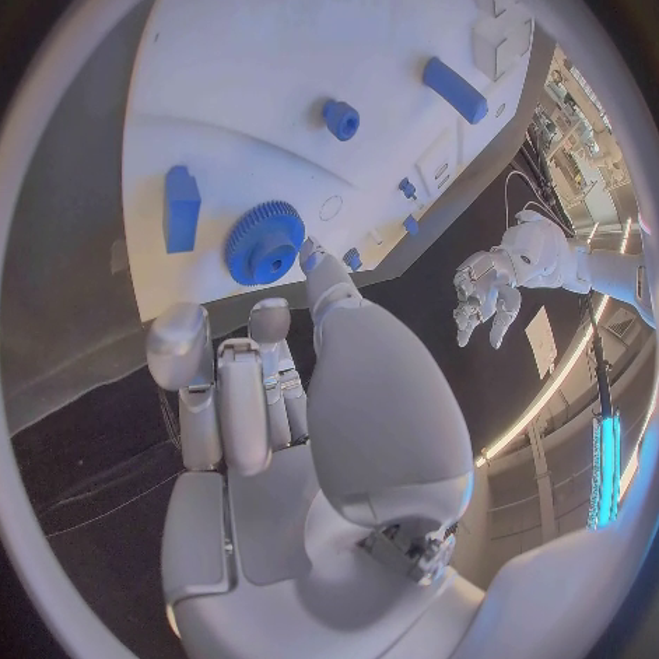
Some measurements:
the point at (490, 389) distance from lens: 79.8 cm
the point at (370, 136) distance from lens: 9.2 cm
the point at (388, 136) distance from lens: 10.0 cm
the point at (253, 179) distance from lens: 8.6 cm
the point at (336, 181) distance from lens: 12.5 cm
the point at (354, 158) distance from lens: 10.2 cm
